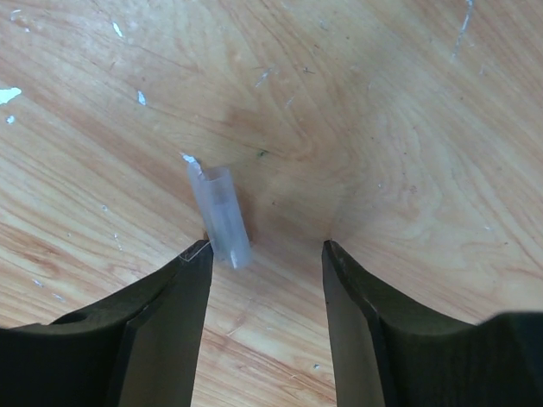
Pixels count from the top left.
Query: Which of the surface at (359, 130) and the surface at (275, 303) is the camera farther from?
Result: the surface at (275, 303)
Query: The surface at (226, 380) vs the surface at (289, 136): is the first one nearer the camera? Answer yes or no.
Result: no
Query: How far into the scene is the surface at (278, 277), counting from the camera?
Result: 161 millimetres
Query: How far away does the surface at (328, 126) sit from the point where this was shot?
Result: 127 millimetres
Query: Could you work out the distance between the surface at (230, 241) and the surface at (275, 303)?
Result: 42 millimetres
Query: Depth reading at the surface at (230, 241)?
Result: 148 millimetres
